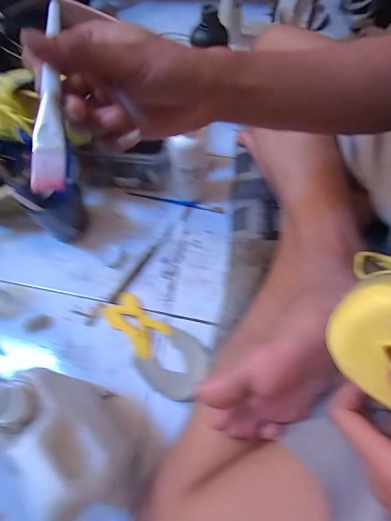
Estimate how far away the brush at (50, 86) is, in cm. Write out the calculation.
Edges: (57, 0), (46, 196)
True size across the line of sight: about 11.5 cm
Size in pixels = sqrt((57 - 46)^2 + (196 - 0)^2) = 196 px
Focal length: about 340 px
Distance from the camera = focal length * true size / size in pixels = 340 * 11.5 / 196 = 19.9 cm
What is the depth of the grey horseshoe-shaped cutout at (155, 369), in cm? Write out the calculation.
Edges: (133, 361), (209, 354)
True size across the line of sight: about 9.9 cm
Size in pixels = sqrt((209 - 133)^2 + (361 - 354)^2) = 76 px
Distance from the camera = focal length * true size / size in pixels = 340 * 9.9 / 76 = 44.3 cm
